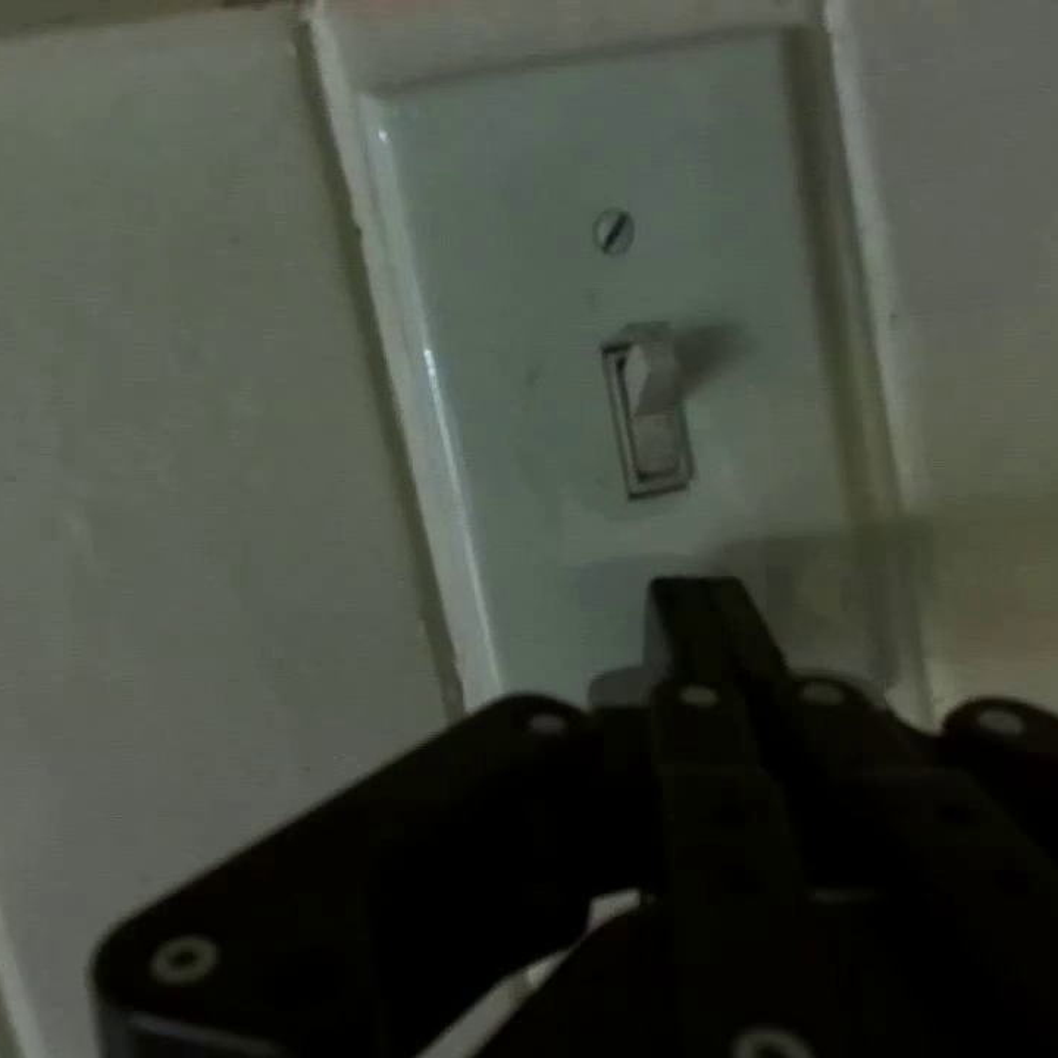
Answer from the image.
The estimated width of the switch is 1.2 cm.
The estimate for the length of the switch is 2.8 cm.
